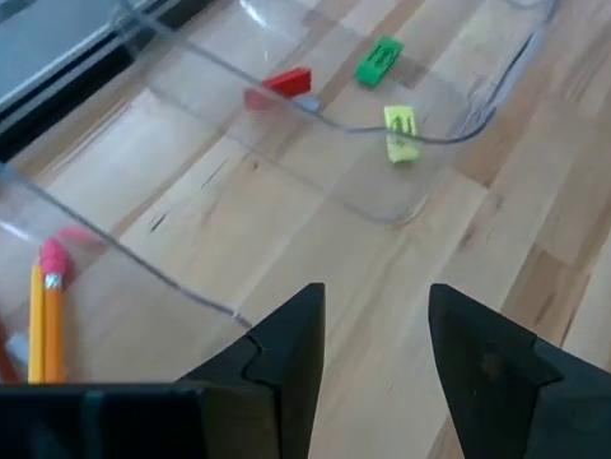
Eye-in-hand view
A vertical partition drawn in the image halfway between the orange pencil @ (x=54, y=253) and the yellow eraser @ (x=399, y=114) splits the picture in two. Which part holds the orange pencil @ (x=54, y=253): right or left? left
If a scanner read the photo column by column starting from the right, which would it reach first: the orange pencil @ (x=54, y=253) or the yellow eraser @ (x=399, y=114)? the yellow eraser
